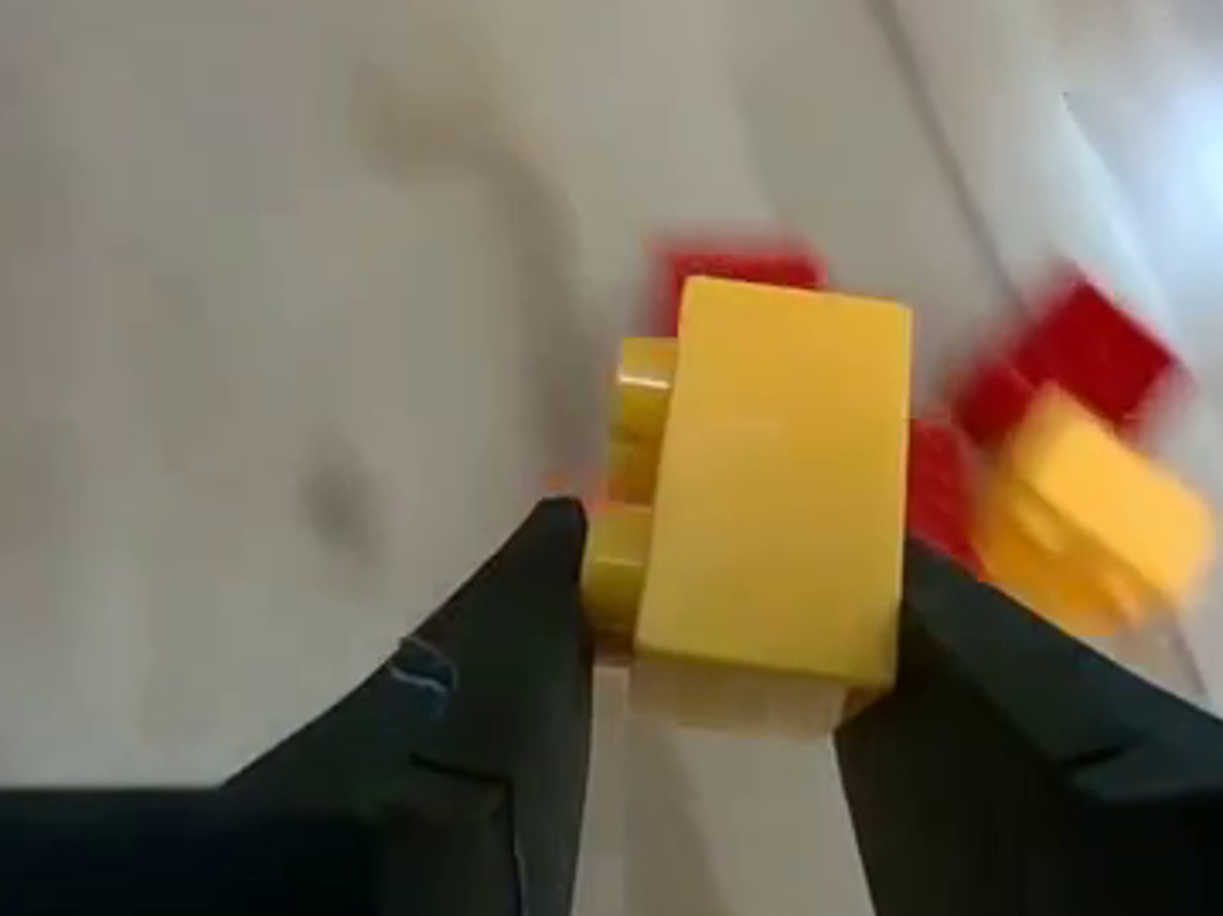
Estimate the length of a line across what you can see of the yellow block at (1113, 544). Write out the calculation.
Real size ≈ 3.6 cm
Opposite edges: (996, 465), (1191, 596)
Apparent size = √((1191 − 996)² + (596 − 465)²) = 235 px
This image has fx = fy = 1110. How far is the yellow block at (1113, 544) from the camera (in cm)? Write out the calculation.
Depth = focal length × real size / apparent size = 1110 × 3.6 / 235 = 17.0 cm
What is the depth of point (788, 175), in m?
0.240
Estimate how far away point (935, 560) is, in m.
0.091
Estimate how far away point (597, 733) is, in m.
0.178
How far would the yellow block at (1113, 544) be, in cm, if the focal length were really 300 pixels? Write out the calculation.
Depth = focal length × real size / apparent size = 300 × 3.6 / 235 = 4.6 cm
